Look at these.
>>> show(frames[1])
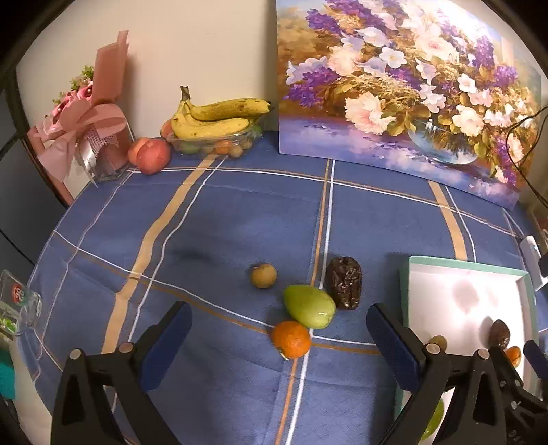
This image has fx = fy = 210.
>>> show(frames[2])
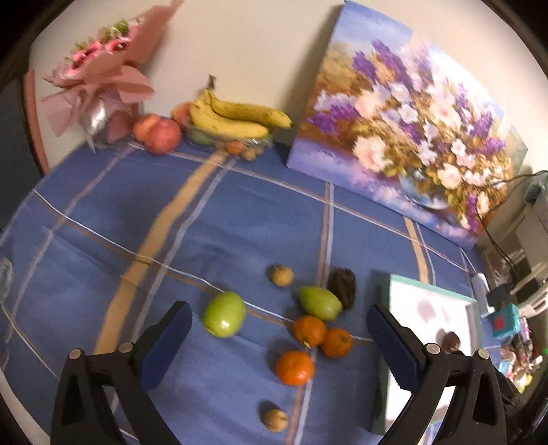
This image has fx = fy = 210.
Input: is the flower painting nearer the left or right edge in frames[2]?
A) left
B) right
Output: B
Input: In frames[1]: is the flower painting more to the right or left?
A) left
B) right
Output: B
